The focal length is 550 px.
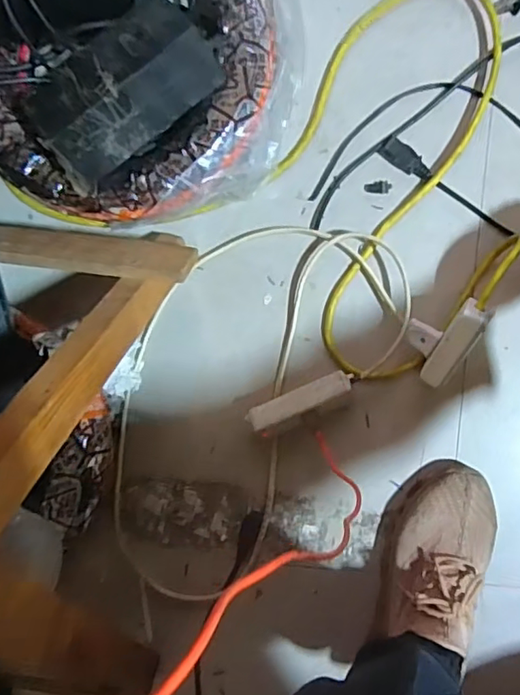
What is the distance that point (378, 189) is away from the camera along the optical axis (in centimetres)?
63.1

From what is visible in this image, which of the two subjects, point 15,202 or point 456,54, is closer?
point 456,54

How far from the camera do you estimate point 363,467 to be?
628 millimetres

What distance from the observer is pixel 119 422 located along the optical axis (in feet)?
2.199

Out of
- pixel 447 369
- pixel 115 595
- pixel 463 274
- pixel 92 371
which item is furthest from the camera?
pixel 115 595

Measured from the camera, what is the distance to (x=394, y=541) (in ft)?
1.946

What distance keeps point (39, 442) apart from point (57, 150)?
301mm

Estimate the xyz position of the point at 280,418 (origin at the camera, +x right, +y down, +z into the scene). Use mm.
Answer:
(26, 80, 600)

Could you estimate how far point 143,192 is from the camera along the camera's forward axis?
0.617m

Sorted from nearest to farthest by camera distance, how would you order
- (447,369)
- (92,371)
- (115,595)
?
1. (92,371)
2. (447,369)
3. (115,595)

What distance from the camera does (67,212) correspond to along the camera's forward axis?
66.4cm

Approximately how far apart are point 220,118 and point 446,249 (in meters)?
0.285

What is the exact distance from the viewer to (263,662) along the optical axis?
0.636m

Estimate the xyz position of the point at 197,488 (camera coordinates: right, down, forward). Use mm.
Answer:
(-70, 172, 662)

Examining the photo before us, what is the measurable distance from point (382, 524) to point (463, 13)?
59.3 centimetres

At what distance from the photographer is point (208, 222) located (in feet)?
2.156

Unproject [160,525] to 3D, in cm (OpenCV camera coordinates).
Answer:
(-11.4, 21.7, 67.1)

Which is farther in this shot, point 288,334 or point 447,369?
point 288,334

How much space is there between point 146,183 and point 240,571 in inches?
17.56

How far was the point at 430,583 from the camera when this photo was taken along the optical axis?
534mm

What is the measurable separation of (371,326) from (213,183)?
0.768 feet

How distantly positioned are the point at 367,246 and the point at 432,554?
0.352m

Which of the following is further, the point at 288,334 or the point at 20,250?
the point at 288,334
